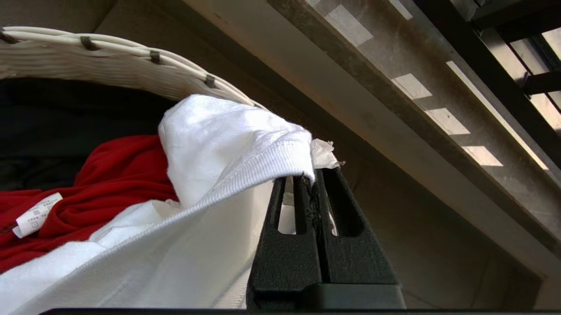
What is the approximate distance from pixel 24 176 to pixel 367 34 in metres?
0.34

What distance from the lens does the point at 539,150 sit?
1.542 feet

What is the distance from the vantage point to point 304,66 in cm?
43.6

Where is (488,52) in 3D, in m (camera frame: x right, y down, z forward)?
(0.260, -0.134, 0.358)

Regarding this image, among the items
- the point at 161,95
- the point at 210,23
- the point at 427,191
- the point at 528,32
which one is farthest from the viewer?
the point at 427,191

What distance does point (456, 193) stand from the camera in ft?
1.96

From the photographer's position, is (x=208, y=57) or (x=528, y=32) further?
(x=208, y=57)

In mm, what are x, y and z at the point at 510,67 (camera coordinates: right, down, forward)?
(301, -120, 373)

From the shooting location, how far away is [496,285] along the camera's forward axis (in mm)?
917

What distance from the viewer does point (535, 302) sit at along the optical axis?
1.00m

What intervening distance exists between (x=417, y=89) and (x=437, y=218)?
0.55m

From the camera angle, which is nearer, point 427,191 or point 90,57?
point 90,57

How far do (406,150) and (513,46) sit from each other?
0.729ft

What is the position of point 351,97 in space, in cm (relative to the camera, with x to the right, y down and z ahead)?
(11.0, -9.6, 45.0)

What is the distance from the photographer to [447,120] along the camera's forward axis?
0.39 m

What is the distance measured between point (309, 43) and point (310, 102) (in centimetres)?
17.8

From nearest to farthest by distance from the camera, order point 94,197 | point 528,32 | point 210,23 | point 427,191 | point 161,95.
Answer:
point 94,197
point 161,95
point 528,32
point 210,23
point 427,191

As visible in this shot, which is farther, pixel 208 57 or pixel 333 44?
pixel 208 57

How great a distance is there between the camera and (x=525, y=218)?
1.756ft

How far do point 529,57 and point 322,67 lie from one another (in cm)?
27.0

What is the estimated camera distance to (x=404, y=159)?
582mm

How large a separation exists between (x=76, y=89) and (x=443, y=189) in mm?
660

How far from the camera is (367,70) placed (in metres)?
0.36
